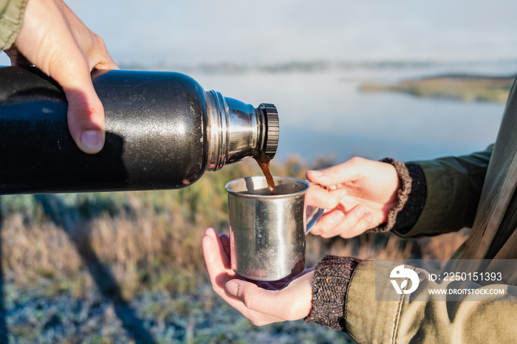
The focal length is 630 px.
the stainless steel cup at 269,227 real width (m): 0.079
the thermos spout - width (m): 0.057
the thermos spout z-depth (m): 0.602
